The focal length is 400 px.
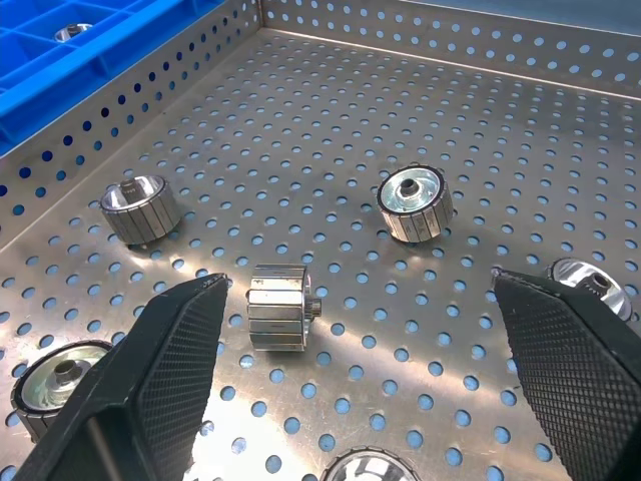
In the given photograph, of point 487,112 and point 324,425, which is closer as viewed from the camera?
point 324,425

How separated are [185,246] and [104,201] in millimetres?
49

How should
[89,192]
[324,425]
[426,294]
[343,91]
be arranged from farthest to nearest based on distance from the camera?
[343,91]
[89,192]
[426,294]
[324,425]

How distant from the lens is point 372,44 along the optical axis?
14.51 inches

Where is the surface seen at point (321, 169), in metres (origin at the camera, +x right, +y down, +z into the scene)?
(0.005, -0.047, 0.268)

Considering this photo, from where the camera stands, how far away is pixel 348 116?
307 millimetres

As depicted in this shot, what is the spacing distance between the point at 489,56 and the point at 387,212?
0.723ft

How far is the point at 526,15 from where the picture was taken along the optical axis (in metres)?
0.400

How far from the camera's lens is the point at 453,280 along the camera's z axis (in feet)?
0.682

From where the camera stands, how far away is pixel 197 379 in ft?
0.264

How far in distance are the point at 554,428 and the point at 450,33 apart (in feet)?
1.121

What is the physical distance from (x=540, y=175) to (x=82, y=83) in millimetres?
305

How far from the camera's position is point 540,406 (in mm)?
81

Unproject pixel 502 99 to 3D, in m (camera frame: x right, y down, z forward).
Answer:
(0.151, -0.112, 0.311)

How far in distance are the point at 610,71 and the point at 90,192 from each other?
1.294ft

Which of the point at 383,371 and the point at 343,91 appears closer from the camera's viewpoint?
the point at 383,371

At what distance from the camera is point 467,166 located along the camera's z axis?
262mm

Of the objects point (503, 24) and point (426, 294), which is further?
point (503, 24)

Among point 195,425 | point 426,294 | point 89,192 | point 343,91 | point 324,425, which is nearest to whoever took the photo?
point 195,425

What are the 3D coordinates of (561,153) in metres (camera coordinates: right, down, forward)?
(0.170, -0.059, 0.266)

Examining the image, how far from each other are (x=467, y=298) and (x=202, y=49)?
0.962 feet

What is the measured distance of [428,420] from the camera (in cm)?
16.5

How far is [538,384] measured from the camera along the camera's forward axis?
0.268ft
